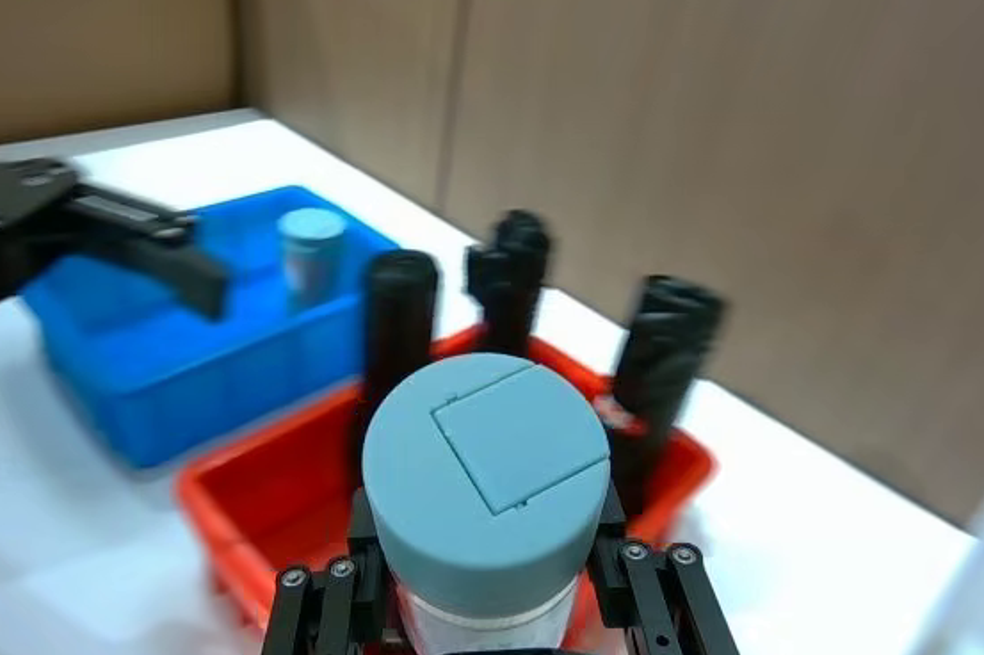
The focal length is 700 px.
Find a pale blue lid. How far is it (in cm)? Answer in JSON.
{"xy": [484, 465], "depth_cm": 12.8}
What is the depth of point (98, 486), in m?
0.407
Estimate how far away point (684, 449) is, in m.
0.400
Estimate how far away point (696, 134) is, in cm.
51.6
